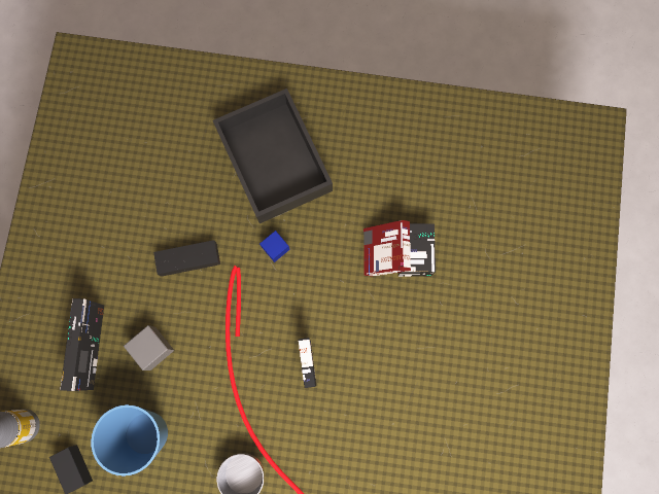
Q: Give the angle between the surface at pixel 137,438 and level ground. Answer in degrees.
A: 0°.
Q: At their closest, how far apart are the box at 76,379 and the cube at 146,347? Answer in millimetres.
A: 49 mm.
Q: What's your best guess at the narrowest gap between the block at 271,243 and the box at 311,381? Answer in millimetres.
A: 129 mm.
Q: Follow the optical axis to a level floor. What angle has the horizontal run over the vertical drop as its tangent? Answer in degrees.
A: 11°.
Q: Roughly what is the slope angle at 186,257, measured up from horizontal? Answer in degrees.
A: 0°.
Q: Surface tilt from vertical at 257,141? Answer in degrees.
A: 90°.
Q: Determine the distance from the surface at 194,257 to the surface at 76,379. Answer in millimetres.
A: 237 mm.
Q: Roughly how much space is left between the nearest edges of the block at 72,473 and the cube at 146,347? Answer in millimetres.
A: 148 mm.
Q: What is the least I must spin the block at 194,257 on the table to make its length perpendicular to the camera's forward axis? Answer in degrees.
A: 12°.
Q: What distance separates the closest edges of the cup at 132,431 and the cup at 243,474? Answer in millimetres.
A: 86 mm.
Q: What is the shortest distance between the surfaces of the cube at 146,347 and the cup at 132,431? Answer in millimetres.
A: 53 mm.
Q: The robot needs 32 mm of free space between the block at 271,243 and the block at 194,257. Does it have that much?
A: Yes.
